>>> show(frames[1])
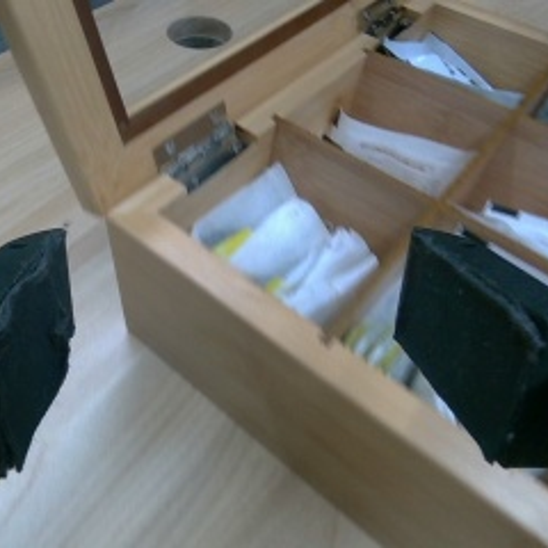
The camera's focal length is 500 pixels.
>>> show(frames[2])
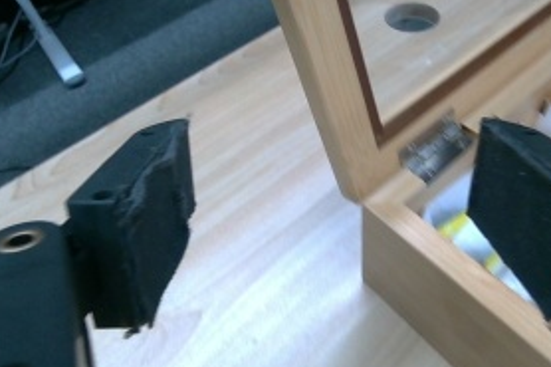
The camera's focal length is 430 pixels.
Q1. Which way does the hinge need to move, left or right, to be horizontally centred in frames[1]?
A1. Right.

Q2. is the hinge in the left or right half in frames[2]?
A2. Right.

